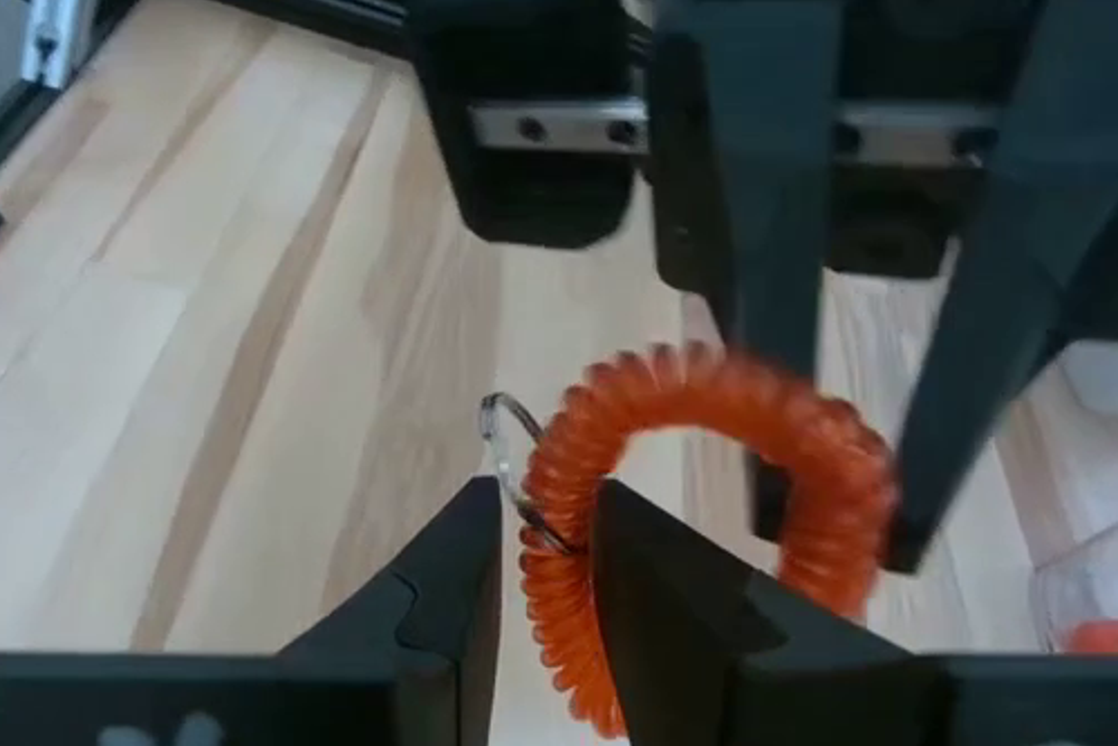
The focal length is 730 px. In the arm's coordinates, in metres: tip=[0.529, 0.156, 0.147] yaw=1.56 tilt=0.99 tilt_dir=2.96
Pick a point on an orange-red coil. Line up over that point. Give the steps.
Orange-red coil: pixel (729, 395)
Where the gripper would land: (546, 503)
Error right in the picture ≈ 0.014 m
Error up in the picture ≈ 0.003 m
Picture right, in the arm's axes = (cos(yaw), sin(yaw)) = (cos(1.56), sin(1.56)) = (0.011, 1.000)
Picture up, in the arm's axes = (-sin(yaw), cos(yaw)) = (-1.000, 0.011)
Move = error right * picture right + error up * picture up = 0.014 * (0.011, 1.000) + 0.003 * (-1.000, 0.011) = (-0.003, 0.014) m
New position = tip + move = (0.529, 0.156) + (-0.003, 0.014) = (0.526, 0.170) m
Length of the move = sqrt((-0.003)^2 + 0.014^2) = 0.014 m
Lined up already (within 0.02 m)? 0.014 < 0.02, so yes
